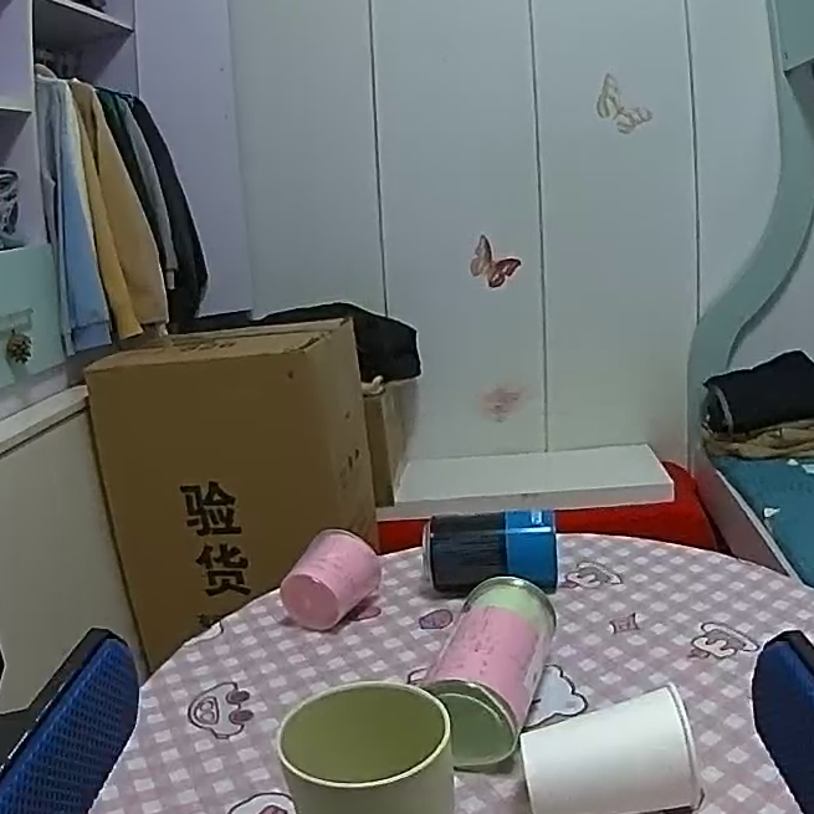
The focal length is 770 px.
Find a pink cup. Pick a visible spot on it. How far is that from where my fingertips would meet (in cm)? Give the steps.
Where the fingertips would meet: pixel (445, 636), depth ≈ 12.9 cm
Pink cup: pixel (339, 571), depth ≈ 61.4 cm
Forward = object depth - fingertip depth = 61.4 - 12.9 = 48.5 cm
Right of the fingertips ≈ -8.1 cm
Down from the fingertips ≈ 8.2 cm
Distance = sqrt(forward^2 + right^2 + down^2) = sqrt(48.5^2 + (-8.1)^2 + 8.2^2) = 49.9 cm
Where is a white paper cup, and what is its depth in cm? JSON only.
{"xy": [629, 756], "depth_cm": 35.8}
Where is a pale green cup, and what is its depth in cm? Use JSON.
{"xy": [367, 756], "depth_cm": 35.7}
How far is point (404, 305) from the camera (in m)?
1.912
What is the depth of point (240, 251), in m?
1.831
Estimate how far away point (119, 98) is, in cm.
153.3
